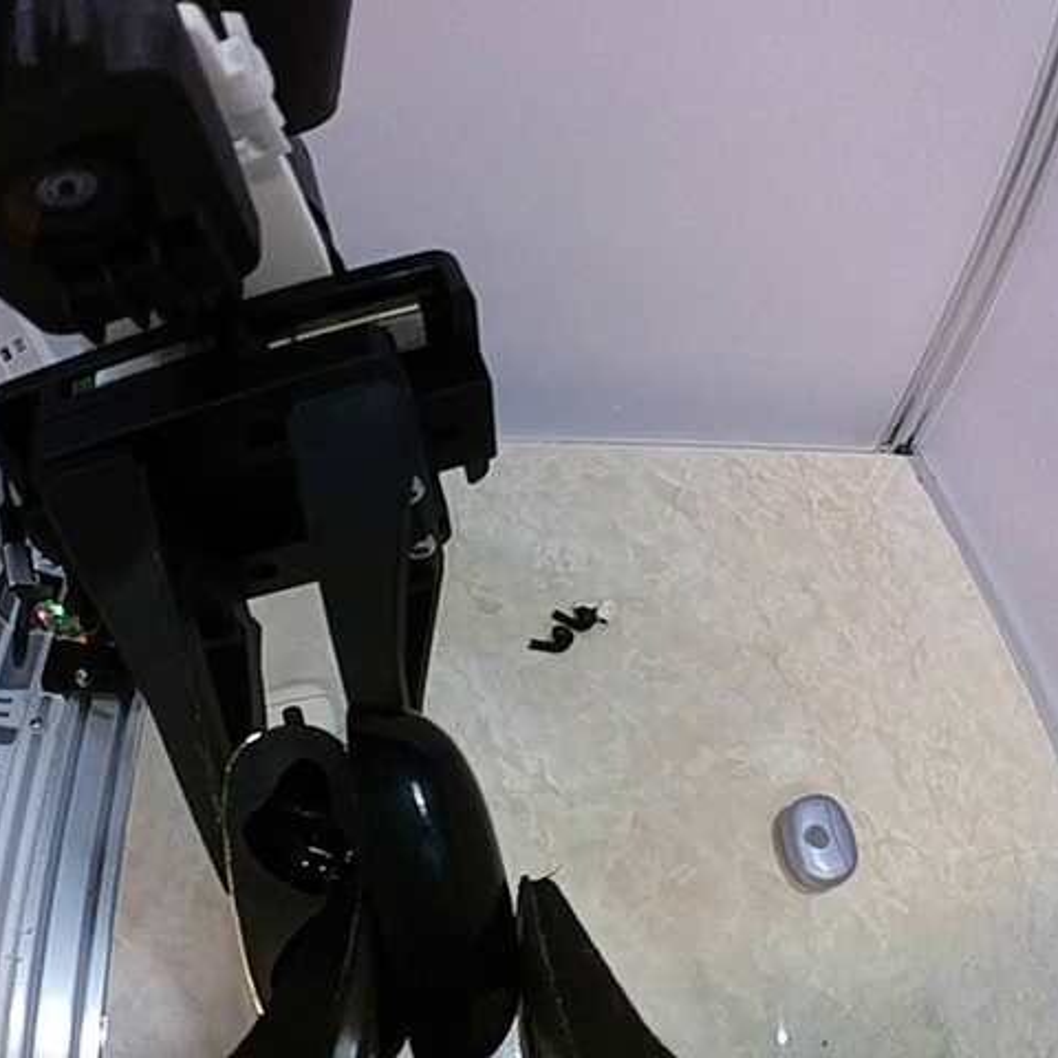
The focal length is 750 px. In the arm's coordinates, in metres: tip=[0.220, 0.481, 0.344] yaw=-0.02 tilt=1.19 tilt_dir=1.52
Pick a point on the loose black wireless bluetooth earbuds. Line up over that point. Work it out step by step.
Loose black wireless bluetooth earbuds: at (565, 631)
Where the gripper would land: (444, 913)
Error right in the picture: about 0.107 m
Error up in the picture: about 0.275 m
Picture right, in the arm's axes = (cos(yaw), sin(yaw)) = (cos(-0.02), sin(-0.02)) = (1.000, -0.020)
Picture up, in the arm's axes = (-sin(yaw), cos(yaw)) = (0.020, 1.000)
Move = error right * picture right + error up * picture up = 0.107 * (1.000, -0.020) + 0.275 * (0.020, 1.000) = (0.113, 0.273) m
New position = tip + move = (0.220, 0.481) + (0.113, 0.273) = (0.333, 0.754) m
Length of the move = sqrt(0.113^2 + 0.273^2) = 0.295 m
Lined up to begin with (within 0.02 m)? 0.295 >= 0.02, so no
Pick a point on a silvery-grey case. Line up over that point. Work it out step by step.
Silvery-grey case: at (818, 838)
Where the gripper would land: (444, 913)
Error right in the picture: about 0.249 m
Error up in the picture: about 0.103 m
Picture right, in the arm's axes = (cos(yaw), sin(yaw)) = (cos(-0.02), sin(-0.02)) = (1.000, -0.020)
Picture up, in the arm's axes = (-sin(yaw), cos(yaw)) = (0.020, 1.000)
Move = error right * picture right + error up * picture up = 0.249 * (1.000, -0.020) + 0.103 * (0.020, 1.000) = (0.251, 0.098) m
New position = tip + move = (0.220, 0.481) + (0.251, 0.098) = (0.471, 0.579) m
Length of the move = sqrt(0.251^2 + 0.098^2) = 0.269 m
Lined up to begin with (within 0.02 m)? 0.269 >= 0.02, so no
